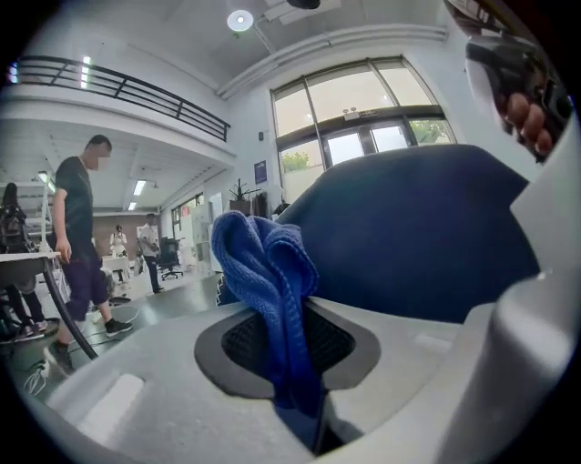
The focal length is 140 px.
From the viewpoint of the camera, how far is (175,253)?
10.850 ft

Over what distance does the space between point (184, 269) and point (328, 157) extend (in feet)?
16.345

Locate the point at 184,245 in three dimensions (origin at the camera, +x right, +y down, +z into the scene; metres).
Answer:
(-3.403, 0.435, 3.760)

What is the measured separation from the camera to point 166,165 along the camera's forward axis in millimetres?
2390

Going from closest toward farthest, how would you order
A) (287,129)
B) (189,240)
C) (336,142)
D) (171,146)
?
(171,146)
(336,142)
(287,129)
(189,240)

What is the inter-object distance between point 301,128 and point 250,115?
1370 mm

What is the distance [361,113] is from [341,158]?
3.284ft

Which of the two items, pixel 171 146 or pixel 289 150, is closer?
pixel 171 146

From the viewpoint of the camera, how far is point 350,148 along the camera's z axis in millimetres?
2149

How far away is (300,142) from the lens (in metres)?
2.517

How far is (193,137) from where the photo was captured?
189.8cm

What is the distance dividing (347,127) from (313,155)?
82.5 cm

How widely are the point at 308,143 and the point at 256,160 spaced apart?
3.660 feet

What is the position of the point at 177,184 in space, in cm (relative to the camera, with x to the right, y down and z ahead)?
(-361.7, -152.8, 351.1)

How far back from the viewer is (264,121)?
2470 millimetres

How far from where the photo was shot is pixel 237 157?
2.827 meters

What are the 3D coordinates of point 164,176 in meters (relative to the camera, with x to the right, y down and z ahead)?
(-3.452, -1.536, 2.803)

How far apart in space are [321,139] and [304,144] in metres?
0.373

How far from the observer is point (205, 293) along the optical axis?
1628 mm

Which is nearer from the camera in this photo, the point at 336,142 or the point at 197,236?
the point at 336,142

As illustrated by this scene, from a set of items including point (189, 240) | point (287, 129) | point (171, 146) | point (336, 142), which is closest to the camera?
point (171, 146)

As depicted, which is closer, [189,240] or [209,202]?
[209,202]

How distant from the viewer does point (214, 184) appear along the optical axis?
3.225 metres
